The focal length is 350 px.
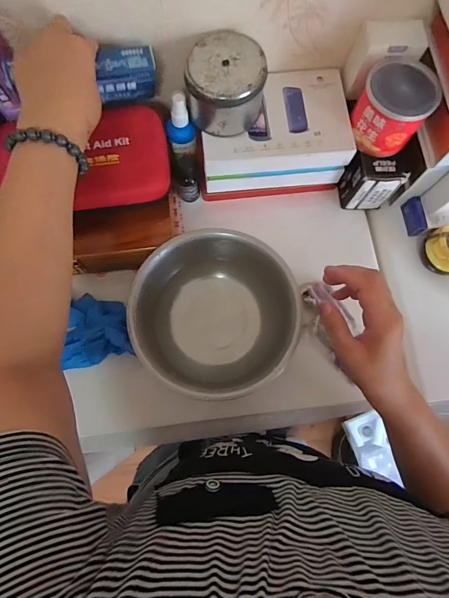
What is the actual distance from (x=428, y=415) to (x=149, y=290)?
339mm

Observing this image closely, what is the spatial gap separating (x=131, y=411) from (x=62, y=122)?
15.37 inches

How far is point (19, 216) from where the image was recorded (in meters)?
0.280

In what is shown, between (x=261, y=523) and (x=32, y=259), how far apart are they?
277 millimetres

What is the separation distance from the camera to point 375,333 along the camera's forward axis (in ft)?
1.048

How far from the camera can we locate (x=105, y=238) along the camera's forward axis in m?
0.471

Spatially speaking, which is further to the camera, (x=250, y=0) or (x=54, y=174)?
(x=250, y=0)

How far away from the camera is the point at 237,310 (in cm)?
49.9

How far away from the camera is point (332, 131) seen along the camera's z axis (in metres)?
0.443

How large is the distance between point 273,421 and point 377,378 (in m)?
0.346

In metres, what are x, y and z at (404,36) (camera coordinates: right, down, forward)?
(0.214, -0.313, 0.411)

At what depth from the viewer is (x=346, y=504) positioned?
30.0cm

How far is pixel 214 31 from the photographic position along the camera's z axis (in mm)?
399

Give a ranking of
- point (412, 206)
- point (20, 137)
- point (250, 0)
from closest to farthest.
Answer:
point (20, 137) → point (250, 0) → point (412, 206)

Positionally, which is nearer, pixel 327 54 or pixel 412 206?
pixel 327 54

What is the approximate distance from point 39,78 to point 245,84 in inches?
8.06

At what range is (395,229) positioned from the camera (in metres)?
0.529

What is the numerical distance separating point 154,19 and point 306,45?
18.6 centimetres

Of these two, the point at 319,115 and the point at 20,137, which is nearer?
the point at 20,137

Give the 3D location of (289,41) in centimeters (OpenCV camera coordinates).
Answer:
(7.9, -31.4, 42.2)

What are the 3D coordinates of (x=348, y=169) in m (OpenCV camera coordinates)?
(0.175, -0.183, 0.489)

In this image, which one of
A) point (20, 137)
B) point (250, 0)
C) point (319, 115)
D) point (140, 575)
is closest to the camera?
point (140, 575)

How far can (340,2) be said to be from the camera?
0.387 metres
